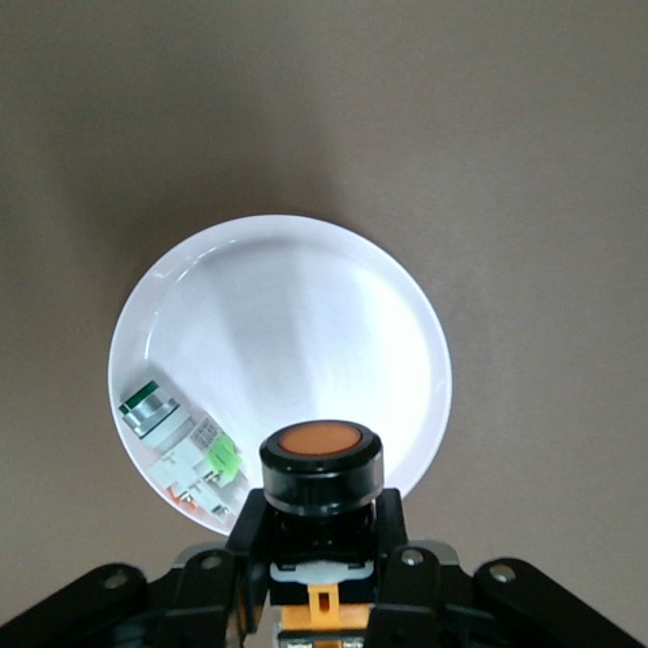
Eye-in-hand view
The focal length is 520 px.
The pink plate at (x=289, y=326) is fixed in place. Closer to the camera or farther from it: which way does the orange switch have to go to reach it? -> Farther.
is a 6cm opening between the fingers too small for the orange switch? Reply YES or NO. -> NO.
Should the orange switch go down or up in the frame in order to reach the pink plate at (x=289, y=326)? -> Up.
